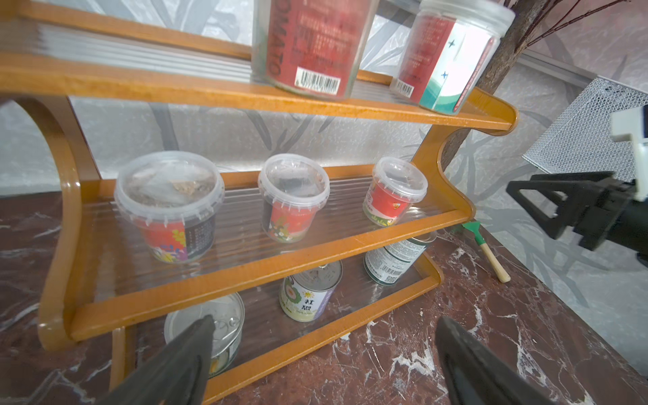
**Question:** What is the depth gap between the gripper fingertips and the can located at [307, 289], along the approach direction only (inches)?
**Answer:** 5.4 inches

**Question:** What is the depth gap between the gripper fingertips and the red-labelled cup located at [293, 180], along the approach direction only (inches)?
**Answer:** 5.6 inches

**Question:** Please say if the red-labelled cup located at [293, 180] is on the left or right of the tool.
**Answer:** Left

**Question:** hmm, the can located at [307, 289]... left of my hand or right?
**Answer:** Left

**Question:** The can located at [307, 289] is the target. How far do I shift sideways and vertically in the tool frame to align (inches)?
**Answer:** Left by 0.7 inches, then down by 4.9 inches

